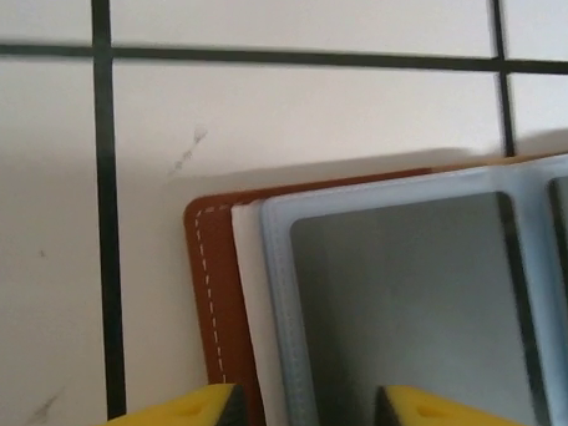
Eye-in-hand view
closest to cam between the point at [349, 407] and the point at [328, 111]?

point at [349, 407]

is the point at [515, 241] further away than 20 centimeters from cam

No.

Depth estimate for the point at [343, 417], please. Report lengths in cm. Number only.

9.8

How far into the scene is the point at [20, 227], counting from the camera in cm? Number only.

10.3

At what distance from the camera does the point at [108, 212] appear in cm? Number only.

10.6

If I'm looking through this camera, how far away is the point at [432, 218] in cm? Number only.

10.6

